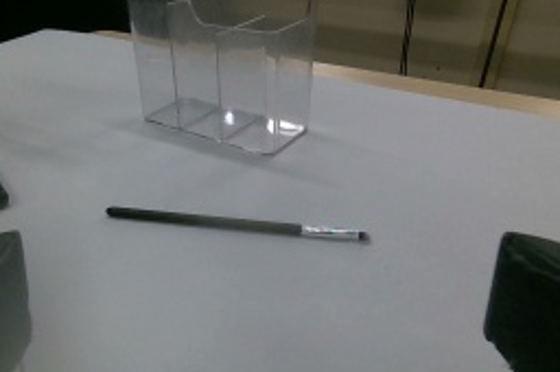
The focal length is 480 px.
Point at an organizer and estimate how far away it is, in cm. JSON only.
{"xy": [222, 33], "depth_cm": 30.3}
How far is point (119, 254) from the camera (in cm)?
25.4
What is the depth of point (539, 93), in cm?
126.8
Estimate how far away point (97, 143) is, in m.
0.367
